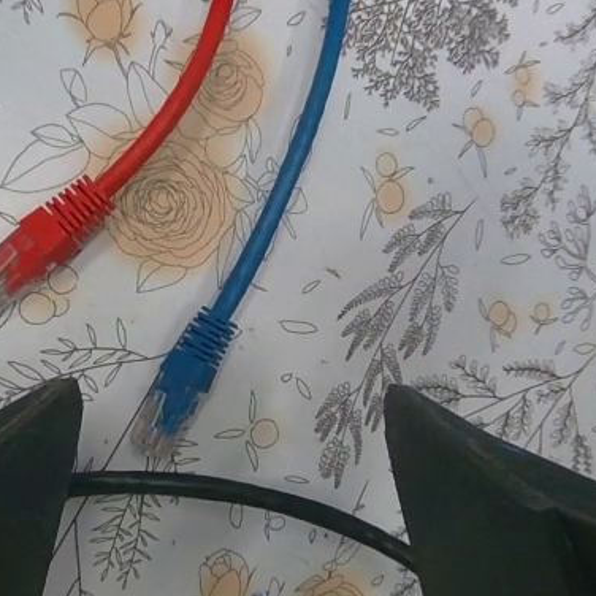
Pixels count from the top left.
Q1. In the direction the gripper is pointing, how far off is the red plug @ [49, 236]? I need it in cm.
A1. 3.5

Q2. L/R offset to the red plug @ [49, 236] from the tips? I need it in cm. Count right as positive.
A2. -4.6

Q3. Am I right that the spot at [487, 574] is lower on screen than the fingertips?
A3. yes

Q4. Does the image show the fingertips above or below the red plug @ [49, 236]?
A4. below

